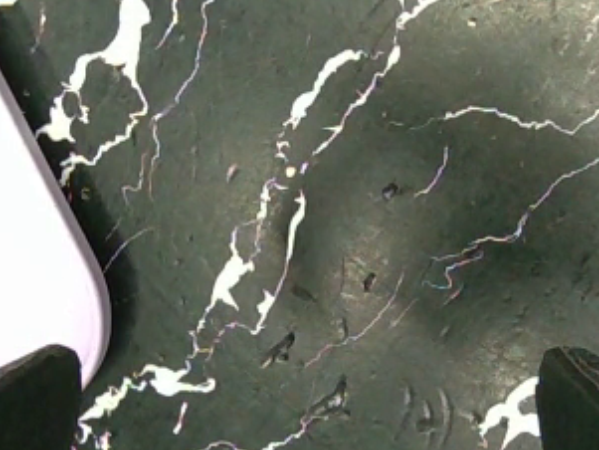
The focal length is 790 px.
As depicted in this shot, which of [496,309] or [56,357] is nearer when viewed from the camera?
[56,357]

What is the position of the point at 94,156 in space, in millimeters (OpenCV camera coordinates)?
(-58, -19, 228)

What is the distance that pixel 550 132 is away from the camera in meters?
0.196

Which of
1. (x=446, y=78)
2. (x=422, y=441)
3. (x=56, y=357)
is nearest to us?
(x=56, y=357)

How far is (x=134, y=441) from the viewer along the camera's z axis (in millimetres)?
244

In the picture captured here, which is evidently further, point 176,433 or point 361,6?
point 176,433

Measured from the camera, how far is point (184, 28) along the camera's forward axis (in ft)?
0.703

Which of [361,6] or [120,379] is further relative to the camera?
[120,379]

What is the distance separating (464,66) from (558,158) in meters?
0.033

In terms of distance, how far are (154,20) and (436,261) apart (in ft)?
0.327

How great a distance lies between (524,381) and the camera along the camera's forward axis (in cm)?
21.0

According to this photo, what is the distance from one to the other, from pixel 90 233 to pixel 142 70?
0.050m

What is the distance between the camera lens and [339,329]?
0.220 metres

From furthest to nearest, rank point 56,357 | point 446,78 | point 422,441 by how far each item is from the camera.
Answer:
point 422,441 → point 446,78 → point 56,357

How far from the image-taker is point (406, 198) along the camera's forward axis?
8.20 inches

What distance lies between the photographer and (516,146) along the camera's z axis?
0.199m

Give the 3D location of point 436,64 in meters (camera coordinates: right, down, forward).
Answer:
(0.035, -0.041, 0.200)

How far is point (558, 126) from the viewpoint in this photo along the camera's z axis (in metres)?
0.195

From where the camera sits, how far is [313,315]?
221 mm

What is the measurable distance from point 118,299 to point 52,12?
0.270 ft

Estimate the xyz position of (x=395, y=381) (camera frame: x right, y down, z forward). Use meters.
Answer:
(0.027, 0.044, 0.220)

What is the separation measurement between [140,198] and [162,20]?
0.161ft
